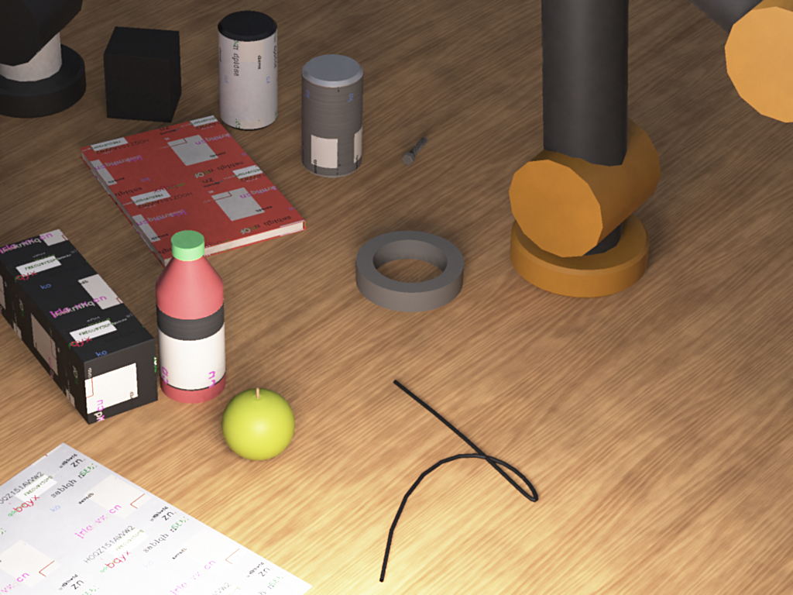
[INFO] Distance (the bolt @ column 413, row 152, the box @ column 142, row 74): 0.32m
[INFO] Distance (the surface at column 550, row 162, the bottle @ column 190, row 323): 0.40m
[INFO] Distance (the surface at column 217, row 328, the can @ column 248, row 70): 0.47m
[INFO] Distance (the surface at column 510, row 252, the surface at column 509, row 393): 0.22m
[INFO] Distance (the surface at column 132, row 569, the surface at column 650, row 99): 0.96m
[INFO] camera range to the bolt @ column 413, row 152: 2.35m
